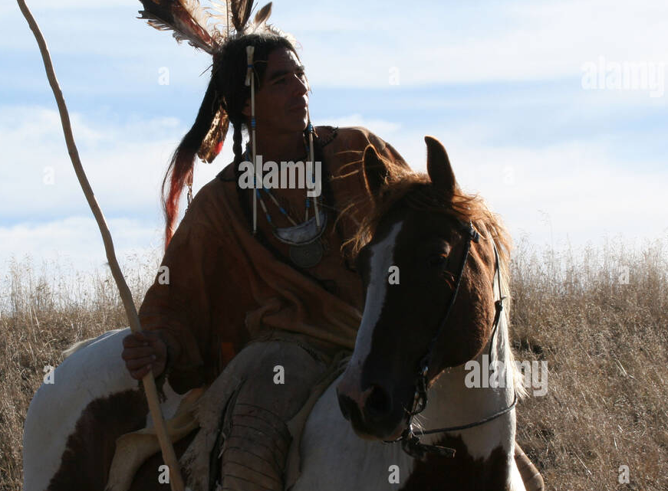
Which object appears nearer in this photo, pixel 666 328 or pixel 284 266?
pixel 284 266

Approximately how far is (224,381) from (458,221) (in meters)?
1.19

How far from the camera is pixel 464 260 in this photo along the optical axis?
277 centimetres

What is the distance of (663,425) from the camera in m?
6.95

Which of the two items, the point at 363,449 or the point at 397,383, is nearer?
the point at 397,383

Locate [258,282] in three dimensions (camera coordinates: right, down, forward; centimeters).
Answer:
(-31, 15, 375)

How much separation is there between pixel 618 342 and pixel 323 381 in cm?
542

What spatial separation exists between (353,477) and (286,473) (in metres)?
0.28

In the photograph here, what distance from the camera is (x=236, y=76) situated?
4043 mm

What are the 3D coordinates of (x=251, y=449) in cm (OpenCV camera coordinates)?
(-29, 71, 320)

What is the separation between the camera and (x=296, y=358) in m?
3.46

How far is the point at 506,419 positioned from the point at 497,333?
263mm

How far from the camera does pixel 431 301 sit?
2.69 meters

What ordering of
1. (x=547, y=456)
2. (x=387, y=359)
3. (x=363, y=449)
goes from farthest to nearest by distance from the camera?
(x=547, y=456)
(x=363, y=449)
(x=387, y=359)

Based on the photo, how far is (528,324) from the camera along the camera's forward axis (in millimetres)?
8471

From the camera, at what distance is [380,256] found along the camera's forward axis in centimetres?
274

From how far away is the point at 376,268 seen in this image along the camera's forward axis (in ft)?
8.96

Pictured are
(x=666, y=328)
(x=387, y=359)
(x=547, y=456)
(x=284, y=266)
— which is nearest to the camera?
(x=387, y=359)

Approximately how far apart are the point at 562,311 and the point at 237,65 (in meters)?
5.42

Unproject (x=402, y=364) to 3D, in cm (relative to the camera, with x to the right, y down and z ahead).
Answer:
(19, 34, 264)

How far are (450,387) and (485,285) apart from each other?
1.09ft

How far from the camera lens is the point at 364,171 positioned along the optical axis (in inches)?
123

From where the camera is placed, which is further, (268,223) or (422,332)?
(268,223)
